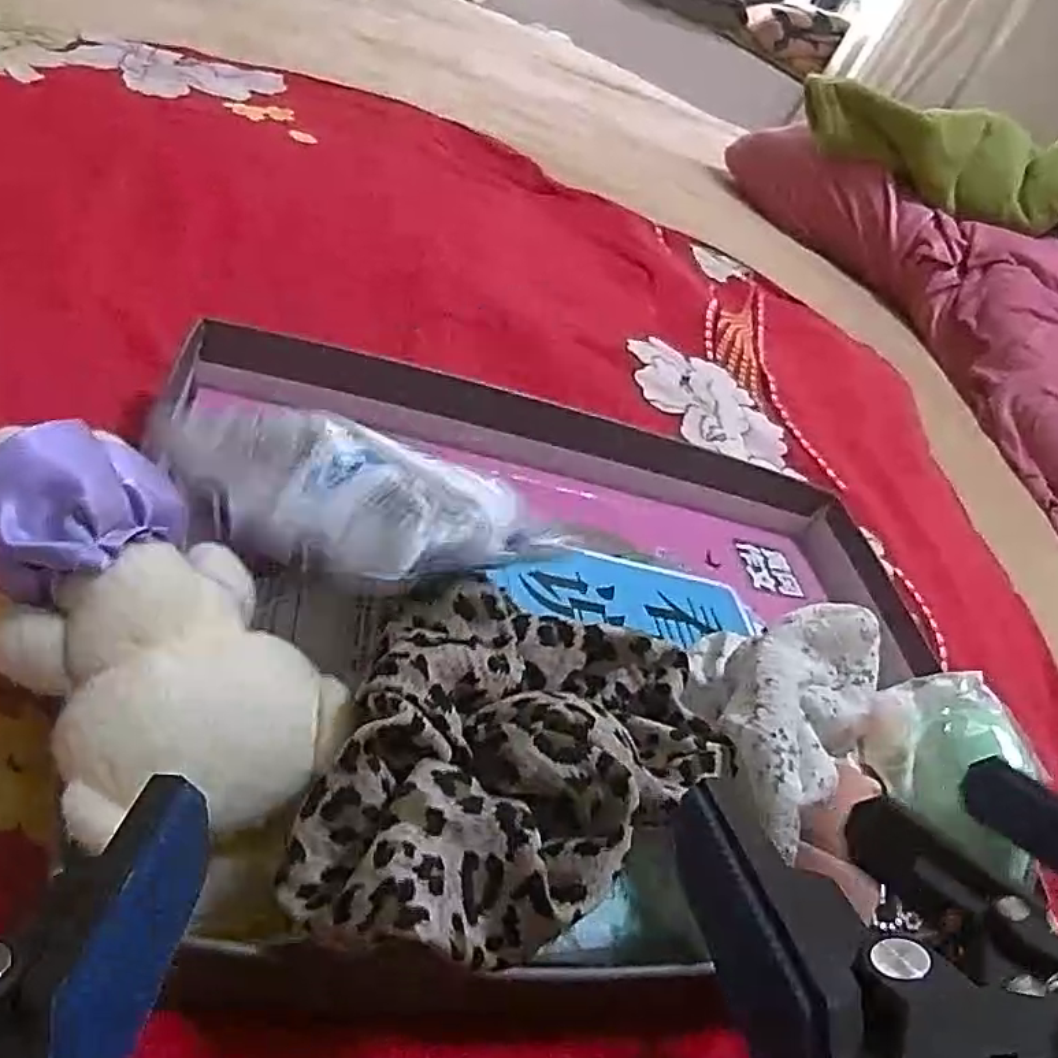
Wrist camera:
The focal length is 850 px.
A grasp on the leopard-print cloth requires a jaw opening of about two inches.
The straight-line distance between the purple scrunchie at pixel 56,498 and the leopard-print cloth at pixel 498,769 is four inches.
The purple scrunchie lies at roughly six inches from the camera.
